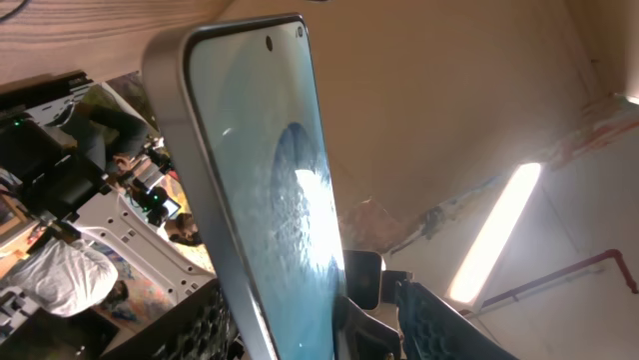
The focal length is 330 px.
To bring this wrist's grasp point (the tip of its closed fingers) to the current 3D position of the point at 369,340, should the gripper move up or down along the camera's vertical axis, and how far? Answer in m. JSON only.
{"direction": "down", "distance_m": 0.041}

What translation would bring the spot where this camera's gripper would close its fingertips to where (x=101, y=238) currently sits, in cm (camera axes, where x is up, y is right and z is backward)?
(-3.8, -27.0, -30.2)

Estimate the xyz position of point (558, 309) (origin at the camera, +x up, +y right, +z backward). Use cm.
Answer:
(-98.1, 182.3, -244.5)

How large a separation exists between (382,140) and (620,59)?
0.526 meters

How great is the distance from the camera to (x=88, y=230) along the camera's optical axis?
397 mm

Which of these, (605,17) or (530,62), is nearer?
(605,17)

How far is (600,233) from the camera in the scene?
2221mm

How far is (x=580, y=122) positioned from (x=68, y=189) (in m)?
1.074

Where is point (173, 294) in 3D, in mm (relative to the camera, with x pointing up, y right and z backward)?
(-144, -186, -408)

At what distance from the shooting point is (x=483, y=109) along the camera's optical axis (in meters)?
0.817

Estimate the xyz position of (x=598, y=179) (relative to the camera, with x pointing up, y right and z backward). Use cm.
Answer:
(1.0, 193.3, -222.1)

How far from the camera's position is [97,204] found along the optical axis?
1.329 ft

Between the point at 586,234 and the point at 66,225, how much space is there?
2.934 metres

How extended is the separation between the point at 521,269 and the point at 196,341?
10.146 ft

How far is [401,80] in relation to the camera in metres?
0.799

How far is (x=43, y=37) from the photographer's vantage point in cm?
35.4

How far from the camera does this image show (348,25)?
29.39 inches

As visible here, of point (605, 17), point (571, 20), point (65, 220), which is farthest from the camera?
point (571, 20)

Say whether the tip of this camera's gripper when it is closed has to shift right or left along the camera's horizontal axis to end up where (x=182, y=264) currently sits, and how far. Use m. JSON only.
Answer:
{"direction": "left", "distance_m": 0.178}

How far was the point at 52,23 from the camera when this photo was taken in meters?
0.344

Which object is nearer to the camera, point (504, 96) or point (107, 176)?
point (107, 176)

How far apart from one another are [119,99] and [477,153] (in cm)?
194.6

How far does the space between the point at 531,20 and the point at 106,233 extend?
35.64 inches

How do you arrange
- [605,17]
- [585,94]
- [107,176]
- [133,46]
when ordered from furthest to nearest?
[585,94] > [605,17] > [133,46] > [107,176]

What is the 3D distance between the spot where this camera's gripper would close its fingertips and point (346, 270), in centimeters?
14.9

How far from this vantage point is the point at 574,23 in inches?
27.98
